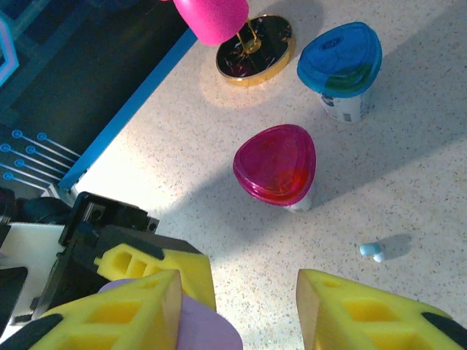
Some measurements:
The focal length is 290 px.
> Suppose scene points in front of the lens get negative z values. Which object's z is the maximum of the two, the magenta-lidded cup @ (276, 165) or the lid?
the lid
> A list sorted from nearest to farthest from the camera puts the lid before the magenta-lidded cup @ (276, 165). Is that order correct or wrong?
correct
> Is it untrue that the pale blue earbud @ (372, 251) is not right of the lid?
yes
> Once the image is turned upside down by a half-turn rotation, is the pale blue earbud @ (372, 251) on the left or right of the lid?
left
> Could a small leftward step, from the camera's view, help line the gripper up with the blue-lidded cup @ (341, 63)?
no
